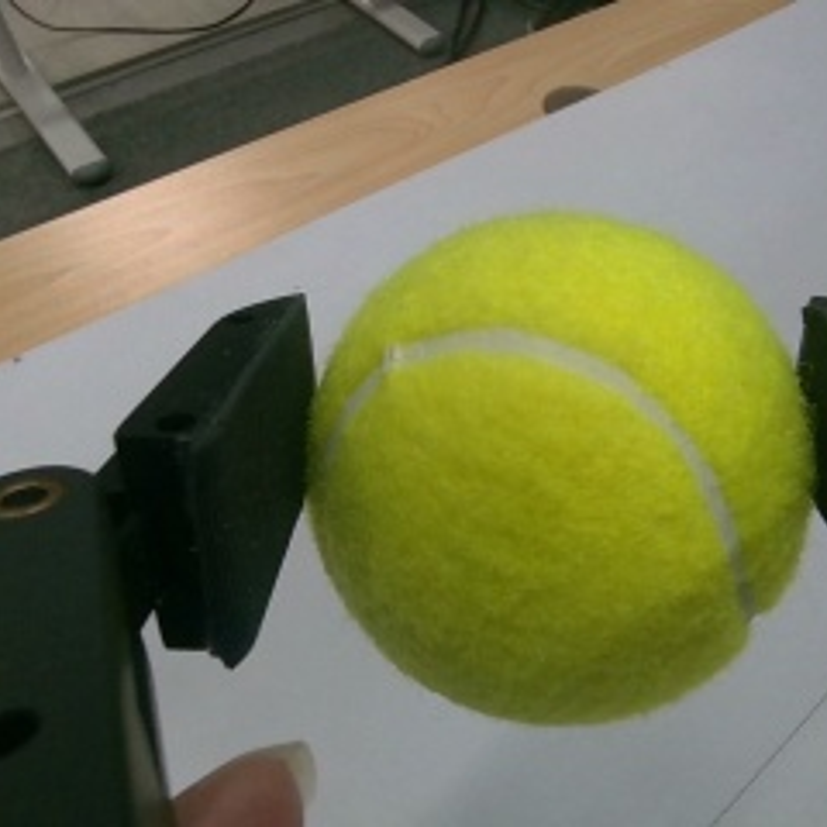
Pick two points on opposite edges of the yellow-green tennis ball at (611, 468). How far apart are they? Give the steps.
Real size ≈ 5.8 cm
Edge pixels: (311, 468), (811, 468)
Size in the image = 811 - 311 = 500 px
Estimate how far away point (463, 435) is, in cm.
7.1
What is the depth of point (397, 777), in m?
0.224
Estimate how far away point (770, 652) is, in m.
0.257
